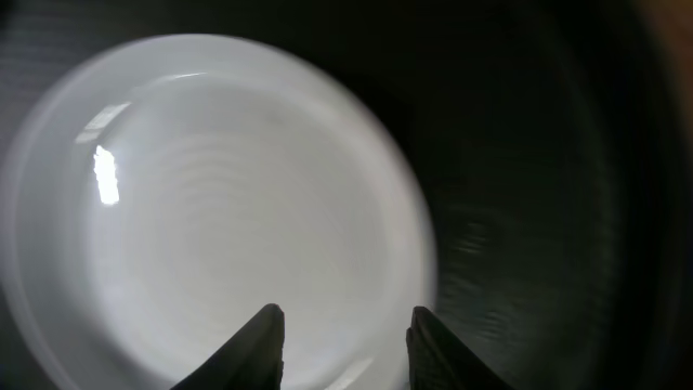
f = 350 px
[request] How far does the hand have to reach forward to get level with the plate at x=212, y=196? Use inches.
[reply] 3.0 in.
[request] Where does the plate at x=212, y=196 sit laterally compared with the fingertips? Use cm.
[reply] 6.2 cm to the left.
